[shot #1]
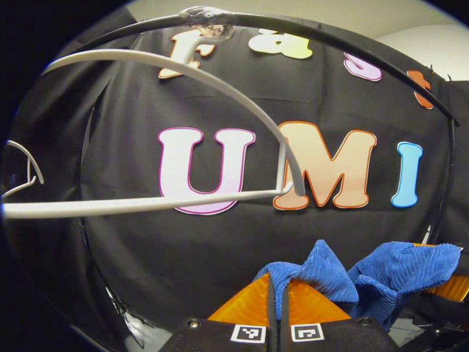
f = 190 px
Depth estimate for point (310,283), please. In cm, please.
About 10.4 cm.
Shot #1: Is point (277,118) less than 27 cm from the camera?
No.
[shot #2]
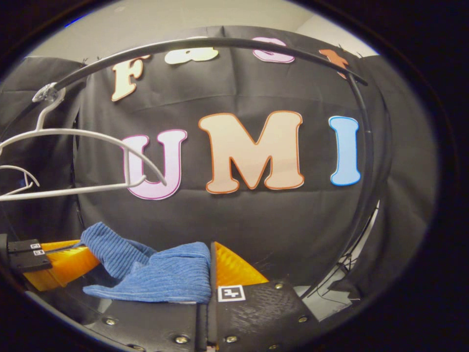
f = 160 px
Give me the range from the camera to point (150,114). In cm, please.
About 59.6 cm.
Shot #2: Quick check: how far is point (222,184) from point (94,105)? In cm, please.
About 93.6 cm.
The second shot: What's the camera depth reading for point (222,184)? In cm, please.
About 57.9 cm.
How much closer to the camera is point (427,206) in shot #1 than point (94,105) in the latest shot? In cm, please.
8.3 cm.
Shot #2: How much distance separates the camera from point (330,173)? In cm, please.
About 55.1 cm.
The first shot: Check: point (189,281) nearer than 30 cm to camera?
No.
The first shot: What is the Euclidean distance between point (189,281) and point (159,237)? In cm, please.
About 21.3 cm.
